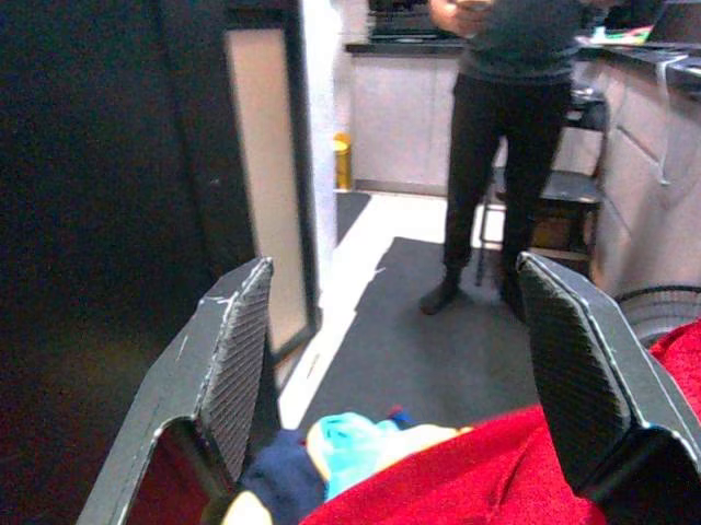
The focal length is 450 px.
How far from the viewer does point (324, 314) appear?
1367 mm

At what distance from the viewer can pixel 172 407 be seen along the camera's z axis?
0.067m

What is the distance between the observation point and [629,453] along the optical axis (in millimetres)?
68

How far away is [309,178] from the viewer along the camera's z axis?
1125 millimetres

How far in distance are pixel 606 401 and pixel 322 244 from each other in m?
1.242

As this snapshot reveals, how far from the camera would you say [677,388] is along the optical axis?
6.8 cm

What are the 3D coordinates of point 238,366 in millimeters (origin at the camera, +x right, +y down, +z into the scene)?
(-21, 19, 82)

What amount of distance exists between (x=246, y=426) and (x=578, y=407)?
2.39 inches

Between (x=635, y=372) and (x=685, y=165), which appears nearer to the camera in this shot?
(x=635, y=372)

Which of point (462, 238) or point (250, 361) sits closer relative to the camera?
point (250, 361)

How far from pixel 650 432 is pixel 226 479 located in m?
0.067

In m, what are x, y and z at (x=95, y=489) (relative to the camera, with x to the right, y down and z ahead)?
(-0.035, 0.031, 0.061)

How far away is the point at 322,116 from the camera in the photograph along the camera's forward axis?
46.39 inches

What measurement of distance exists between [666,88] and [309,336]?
44.24 inches

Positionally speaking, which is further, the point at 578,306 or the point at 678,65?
the point at 678,65

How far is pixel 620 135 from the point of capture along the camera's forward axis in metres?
1.351

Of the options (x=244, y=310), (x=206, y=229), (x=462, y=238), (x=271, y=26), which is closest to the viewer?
(x=244, y=310)

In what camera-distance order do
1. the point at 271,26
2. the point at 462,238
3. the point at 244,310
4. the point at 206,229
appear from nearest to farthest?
the point at 244,310, the point at 206,229, the point at 271,26, the point at 462,238

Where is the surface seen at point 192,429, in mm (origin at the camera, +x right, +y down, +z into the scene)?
(-24, 25, 67)

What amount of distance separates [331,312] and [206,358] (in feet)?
4.301

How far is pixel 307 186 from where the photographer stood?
1.128 metres

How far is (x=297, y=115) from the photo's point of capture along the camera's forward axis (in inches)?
40.79

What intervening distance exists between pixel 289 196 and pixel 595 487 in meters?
1.039
